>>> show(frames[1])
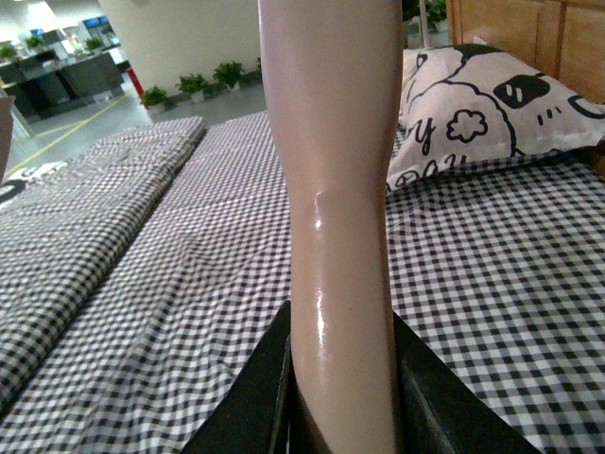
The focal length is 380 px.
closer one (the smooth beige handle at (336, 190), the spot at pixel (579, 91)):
The smooth beige handle at (336, 190).
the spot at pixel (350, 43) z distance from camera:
9.8 cm.
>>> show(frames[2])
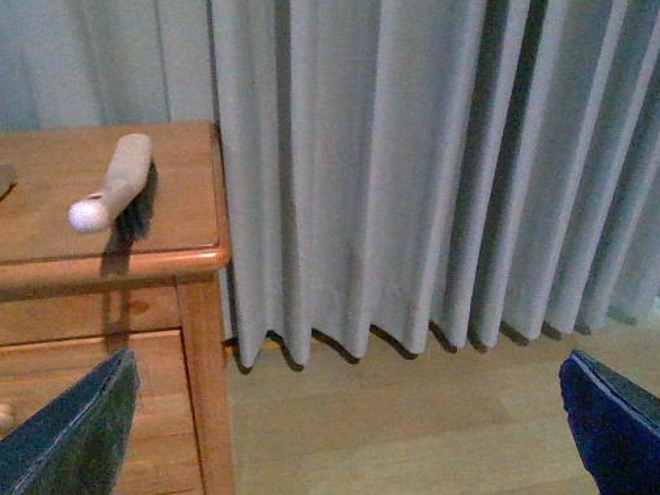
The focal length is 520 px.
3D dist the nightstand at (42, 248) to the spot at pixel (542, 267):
91.8 cm.
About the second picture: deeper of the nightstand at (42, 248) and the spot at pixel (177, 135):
The spot at pixel (177, 135).
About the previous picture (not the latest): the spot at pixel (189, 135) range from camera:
143.1 cm.
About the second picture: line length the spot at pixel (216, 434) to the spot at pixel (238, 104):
45.9 cm.
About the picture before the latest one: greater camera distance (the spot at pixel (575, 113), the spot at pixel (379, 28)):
The spot at pixel (575, 113).
